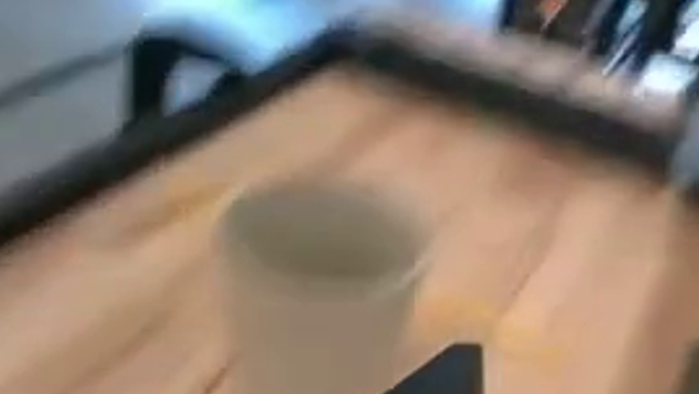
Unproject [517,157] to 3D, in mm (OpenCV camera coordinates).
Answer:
(133, -31, 660)

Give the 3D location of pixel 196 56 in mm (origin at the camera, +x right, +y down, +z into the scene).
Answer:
(-109, -105, 683)

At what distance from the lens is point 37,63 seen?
2895 millimetres

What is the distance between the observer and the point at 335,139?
0.656 meters

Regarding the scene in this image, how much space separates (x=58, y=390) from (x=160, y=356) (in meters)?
0.046

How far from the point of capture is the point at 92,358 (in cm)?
44.1

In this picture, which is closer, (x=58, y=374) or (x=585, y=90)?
(x=58, y=374)

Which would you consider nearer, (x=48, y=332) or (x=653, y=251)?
(x=48, y=332)

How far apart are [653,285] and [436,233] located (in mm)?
146

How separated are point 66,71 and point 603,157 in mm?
2476

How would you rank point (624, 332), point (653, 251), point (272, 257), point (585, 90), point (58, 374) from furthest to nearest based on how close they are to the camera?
point (585, 90) > point (653, 251) > point (624, 332) > point (58, 374) > point (272, 257)

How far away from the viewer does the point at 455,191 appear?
608mm

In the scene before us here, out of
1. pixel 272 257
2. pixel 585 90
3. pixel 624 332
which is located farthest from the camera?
pixel 585 90

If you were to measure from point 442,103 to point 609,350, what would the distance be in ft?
1.065

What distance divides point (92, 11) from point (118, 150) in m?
2.895

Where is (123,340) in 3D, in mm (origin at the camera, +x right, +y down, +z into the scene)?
(-108, 72, 453)

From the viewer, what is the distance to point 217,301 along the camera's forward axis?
48.4 centimetres

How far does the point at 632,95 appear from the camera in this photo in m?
0.748

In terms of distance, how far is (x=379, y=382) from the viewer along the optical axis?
369 millimetres

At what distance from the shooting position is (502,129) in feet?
2.293

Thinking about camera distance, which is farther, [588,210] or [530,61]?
[530,61]

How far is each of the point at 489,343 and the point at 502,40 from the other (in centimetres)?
45.0

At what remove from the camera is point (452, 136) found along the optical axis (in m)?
0.681
